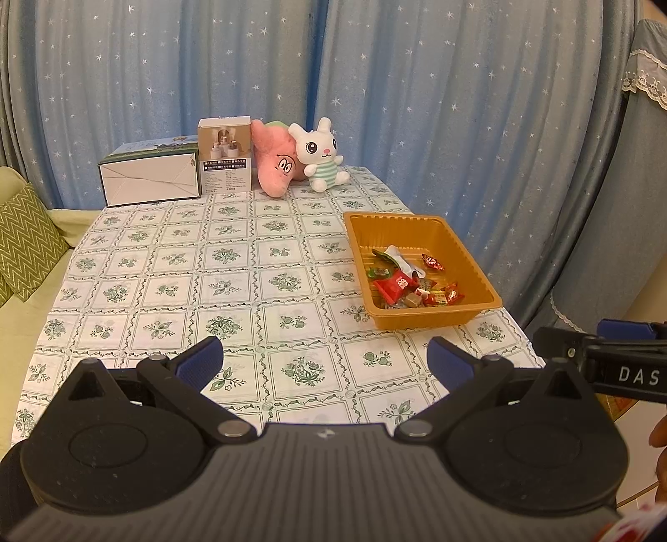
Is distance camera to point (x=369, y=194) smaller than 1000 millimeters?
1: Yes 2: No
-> 1
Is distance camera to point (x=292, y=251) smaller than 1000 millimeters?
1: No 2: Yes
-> 2
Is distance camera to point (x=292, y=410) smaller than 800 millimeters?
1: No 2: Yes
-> 2
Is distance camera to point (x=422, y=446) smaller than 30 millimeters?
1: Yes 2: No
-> 2
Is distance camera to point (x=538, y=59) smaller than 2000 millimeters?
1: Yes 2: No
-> 1
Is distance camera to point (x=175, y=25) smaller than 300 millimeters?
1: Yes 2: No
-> 2
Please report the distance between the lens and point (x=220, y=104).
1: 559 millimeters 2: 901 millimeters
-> 2
